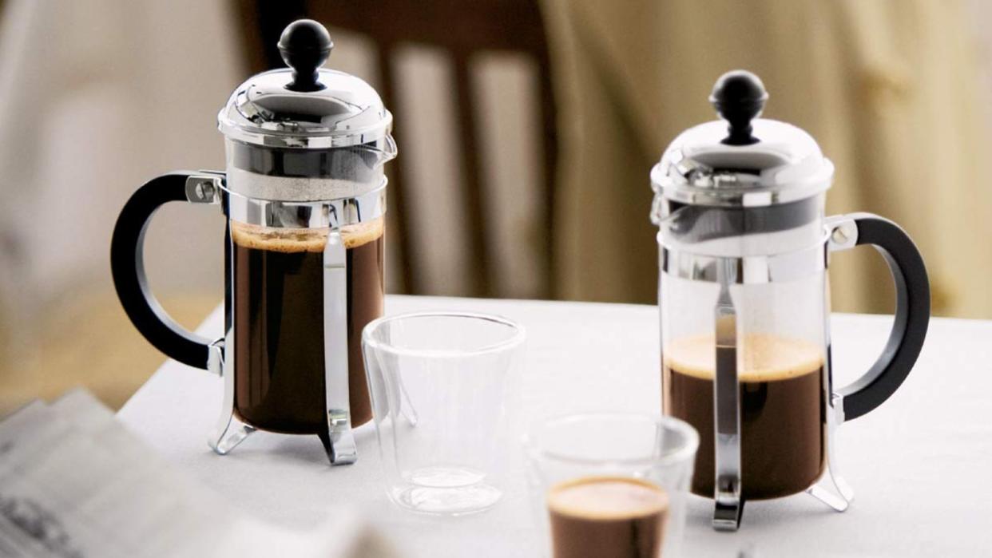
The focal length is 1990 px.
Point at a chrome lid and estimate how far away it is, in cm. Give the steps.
Position in the image: (740, 156)
Endpoints: (655, 165), (818, 148)
Size in pixels = sqrt((818 - 655)^2 + (165 - 148)^2) = 164 px
Actual size ≈ 6.8 cm
Depth = focal length * actual size / size in pixels = 1990 * 6.8 / 164 = 82.5 cm
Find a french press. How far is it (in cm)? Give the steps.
Position in the image: (766, 306)
Endpoints: (738, 72), (782, 496)
Size in pixels = sqrt((782 - 738)^2 + (496 - 72)^2) = 426 px
Actual size ≈ 18.1 cm
Depth = focal length * actual size / size in pixels = 1990 * 18.1 / 426 = 84.6 cm
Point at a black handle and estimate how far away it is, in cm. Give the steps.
Position in the image: (904, 320)
Endpoints: (880, 403), (898, 225)
Size in pixels = sqrt((898 - 880)^2 + (403 - 225)^2) = 179 px
Actual size ≈ 8.0 cm
Depth = focal length * actual size / size in pixels = 1990 * 8.0 / 179 = 88.9 cm
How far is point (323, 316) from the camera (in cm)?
91.4
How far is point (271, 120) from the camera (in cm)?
88.9
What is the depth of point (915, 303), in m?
0.886
